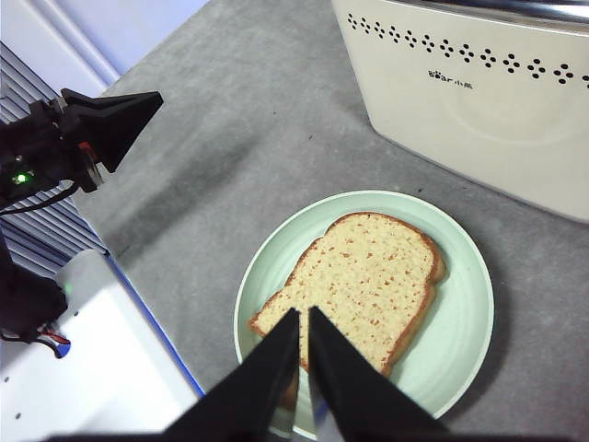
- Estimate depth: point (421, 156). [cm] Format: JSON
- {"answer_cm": 38.0}
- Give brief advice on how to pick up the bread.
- Grip it gently by the crust edges
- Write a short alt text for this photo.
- A robot gripper reaches over slices of bread on a pale green plate, beside a cream-coloured appliance on a grey surface.
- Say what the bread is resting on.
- A pale green plate
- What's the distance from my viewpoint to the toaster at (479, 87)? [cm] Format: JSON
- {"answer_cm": 25.4}
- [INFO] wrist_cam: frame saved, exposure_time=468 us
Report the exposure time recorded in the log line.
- The logged exposure time is 468 us.
